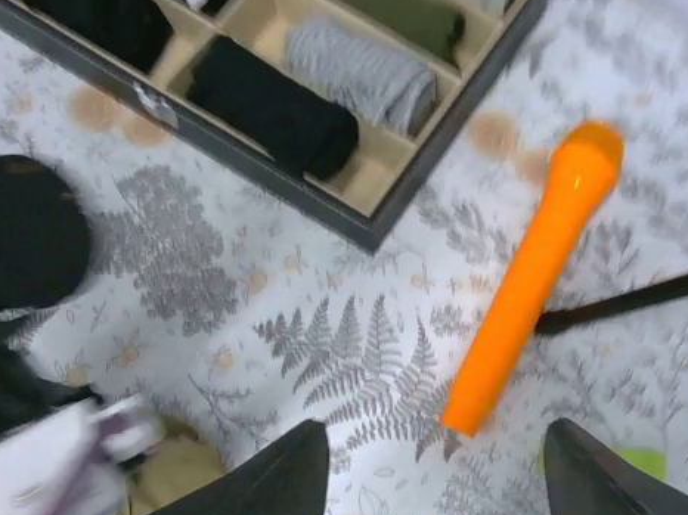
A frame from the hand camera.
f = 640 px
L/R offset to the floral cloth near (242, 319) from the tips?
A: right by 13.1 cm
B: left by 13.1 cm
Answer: B
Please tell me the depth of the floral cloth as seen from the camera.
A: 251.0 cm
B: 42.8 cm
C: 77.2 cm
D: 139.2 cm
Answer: B
